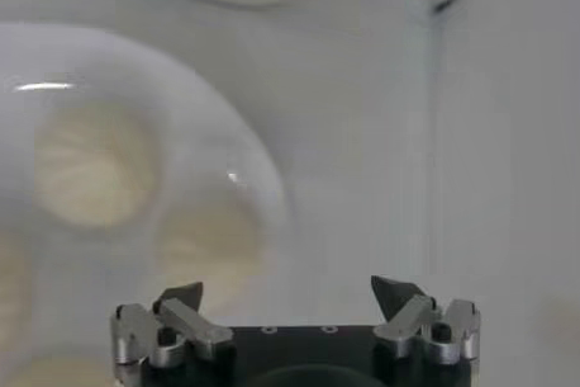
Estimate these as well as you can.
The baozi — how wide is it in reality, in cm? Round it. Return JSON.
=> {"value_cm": 8}
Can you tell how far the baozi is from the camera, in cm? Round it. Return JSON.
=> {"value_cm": 28}
